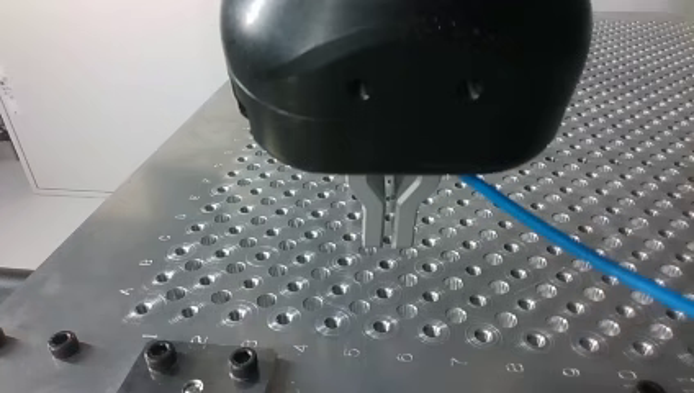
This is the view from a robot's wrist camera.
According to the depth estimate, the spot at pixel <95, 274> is 0.23 m from the camera.
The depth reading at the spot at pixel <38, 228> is 1.44 m.
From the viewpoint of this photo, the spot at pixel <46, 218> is 1.48 m away.
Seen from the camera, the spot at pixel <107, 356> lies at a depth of 0.19 m.
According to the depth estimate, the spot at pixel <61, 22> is 1.27 m from the camera.
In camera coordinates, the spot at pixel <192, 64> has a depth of 1.30 m.
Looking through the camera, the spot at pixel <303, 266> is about 0.23 m away.
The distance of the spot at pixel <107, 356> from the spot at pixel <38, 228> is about 1.50 m.
